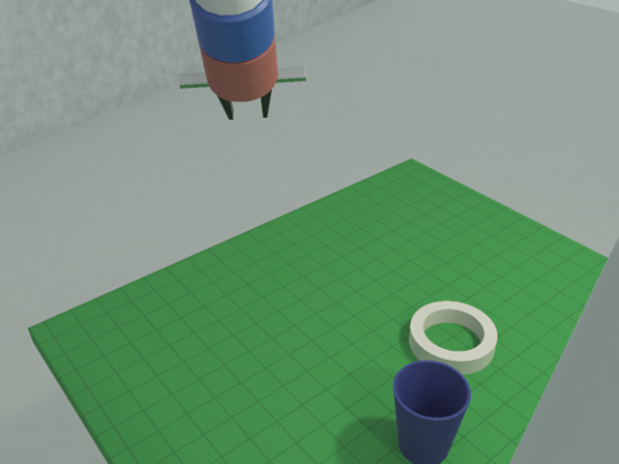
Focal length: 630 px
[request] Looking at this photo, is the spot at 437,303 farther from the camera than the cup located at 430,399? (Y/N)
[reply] Y
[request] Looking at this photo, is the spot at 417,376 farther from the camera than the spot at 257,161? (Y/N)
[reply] N
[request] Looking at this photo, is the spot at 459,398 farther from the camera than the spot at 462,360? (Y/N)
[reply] N
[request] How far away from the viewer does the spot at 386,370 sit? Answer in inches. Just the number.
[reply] 30
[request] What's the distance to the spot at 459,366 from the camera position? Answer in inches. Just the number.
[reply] 30
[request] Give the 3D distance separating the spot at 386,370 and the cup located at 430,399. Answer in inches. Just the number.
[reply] 4
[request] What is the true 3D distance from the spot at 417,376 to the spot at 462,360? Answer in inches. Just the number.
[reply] 4
